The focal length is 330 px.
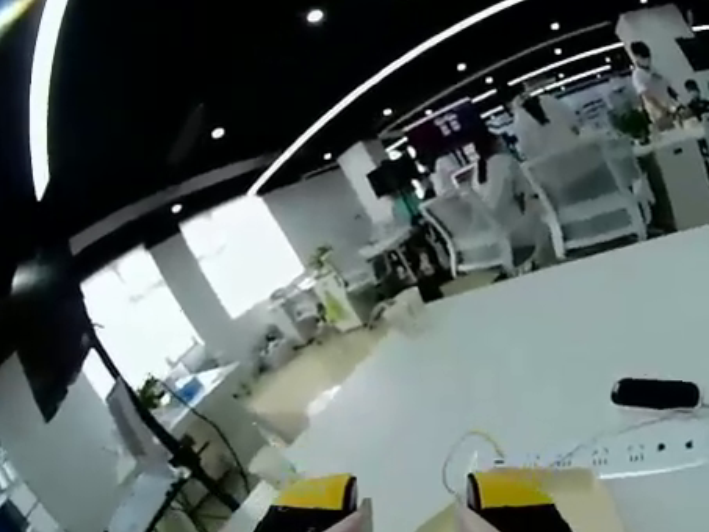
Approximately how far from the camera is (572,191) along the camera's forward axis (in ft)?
4.313

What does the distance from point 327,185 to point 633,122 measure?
17.282 feet

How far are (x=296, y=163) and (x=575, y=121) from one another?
16.267ft

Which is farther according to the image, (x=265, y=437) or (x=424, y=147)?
(x=424, y=147)

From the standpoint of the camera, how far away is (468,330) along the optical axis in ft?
2.274

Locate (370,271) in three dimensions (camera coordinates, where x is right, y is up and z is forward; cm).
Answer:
(17.3, -6.1, 369.3)

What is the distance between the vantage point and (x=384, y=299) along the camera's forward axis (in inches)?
155.47

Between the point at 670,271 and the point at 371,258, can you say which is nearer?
the point at 670,271

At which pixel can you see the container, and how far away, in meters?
[595, 506], 0.176 meters

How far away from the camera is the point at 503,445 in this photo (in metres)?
0.341

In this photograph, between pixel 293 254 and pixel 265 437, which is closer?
pixel 265 437

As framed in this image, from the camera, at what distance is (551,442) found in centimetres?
29.5

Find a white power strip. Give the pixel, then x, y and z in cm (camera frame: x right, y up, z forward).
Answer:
(619, 454), at (26.8, -18.6, 21.6)

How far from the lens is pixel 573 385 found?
1.164 ft

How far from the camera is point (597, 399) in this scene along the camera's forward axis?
30.4 centimetres

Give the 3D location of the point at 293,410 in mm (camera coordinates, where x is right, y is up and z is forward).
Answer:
(-582, -1259, 2726)

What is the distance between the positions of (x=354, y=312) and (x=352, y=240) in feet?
8.644

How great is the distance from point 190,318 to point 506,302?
14.978 ft

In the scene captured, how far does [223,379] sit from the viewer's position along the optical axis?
6.321ft
